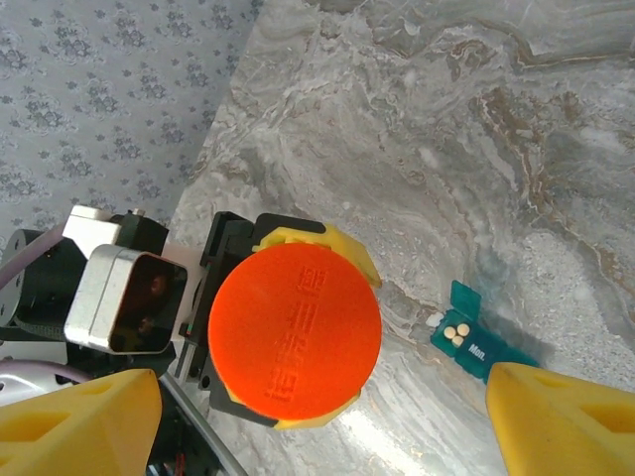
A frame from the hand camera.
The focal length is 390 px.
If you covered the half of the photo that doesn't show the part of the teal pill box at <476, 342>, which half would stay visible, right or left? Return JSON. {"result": "right"}
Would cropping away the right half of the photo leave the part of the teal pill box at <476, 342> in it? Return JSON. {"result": "no"}
